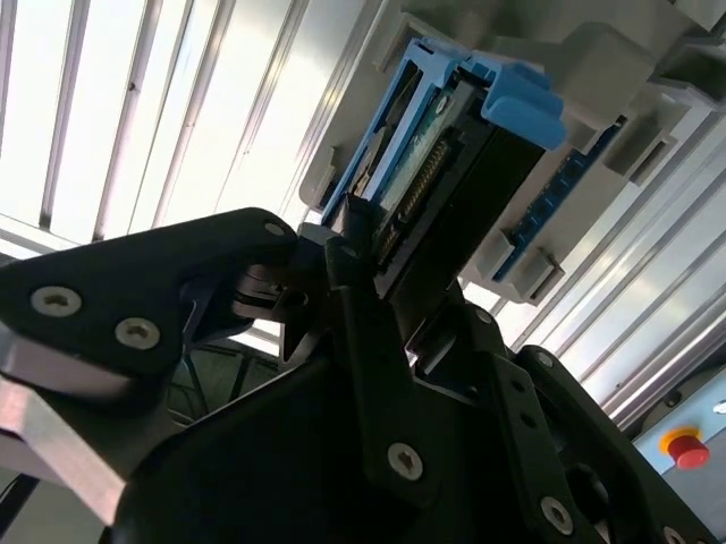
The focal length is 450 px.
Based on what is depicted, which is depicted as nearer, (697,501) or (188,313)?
(188,313)

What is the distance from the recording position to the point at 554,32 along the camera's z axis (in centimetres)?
27.5

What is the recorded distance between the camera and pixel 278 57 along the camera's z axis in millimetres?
290

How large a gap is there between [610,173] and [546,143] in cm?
26.5

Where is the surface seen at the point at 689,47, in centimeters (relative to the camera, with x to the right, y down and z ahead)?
(19.9, -13.5, 27.0)

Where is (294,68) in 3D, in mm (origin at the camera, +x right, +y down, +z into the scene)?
(-43, -132, 293)

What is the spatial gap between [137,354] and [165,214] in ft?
1.018

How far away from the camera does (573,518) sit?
69 millimetres

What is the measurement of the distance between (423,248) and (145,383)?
0.069 meters

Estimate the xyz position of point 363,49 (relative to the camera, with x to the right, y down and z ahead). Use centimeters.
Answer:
(0.2, -14.1, 28.6)

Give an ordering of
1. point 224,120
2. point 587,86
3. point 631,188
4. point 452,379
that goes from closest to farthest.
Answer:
point 452,379, point 587,86, point 224,120, point 631,188

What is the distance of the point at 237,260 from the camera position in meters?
0.096

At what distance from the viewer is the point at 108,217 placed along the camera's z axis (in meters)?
0.347

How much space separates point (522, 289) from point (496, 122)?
0.907 feet

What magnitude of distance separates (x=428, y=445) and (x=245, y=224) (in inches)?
2.51

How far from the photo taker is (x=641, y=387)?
43.0cm

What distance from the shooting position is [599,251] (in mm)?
358

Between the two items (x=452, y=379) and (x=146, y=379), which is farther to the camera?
(x=452, y=379)

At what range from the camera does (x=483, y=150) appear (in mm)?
98

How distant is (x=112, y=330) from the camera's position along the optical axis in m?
0.067

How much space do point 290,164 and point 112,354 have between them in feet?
0.908

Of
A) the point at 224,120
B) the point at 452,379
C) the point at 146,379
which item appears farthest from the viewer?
the point at 224,120

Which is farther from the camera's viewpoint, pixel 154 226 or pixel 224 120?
pixel 154 226
